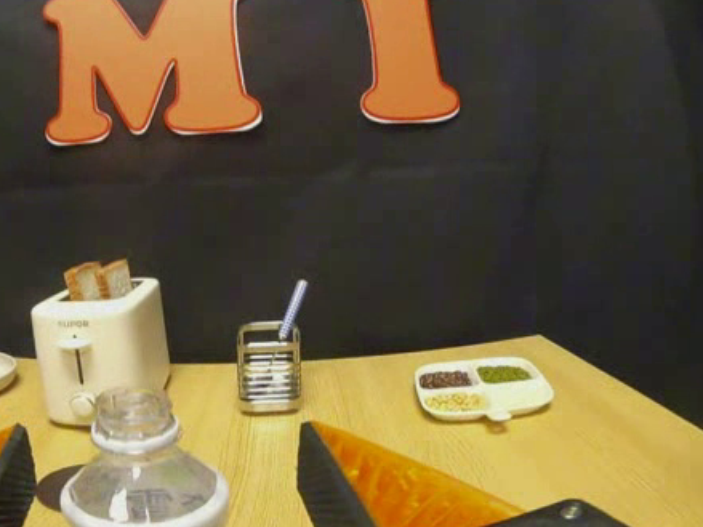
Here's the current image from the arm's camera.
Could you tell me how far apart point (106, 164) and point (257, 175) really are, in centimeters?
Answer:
Around 23.2 centimeters
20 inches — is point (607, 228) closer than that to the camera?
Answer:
No
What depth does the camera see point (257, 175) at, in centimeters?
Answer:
Around 72.3 centimeters
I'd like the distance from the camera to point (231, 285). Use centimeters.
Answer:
Around 74.1 centimeters
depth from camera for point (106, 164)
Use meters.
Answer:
Around 0.707 meters
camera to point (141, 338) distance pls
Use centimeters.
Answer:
Around 54.6 centimeters
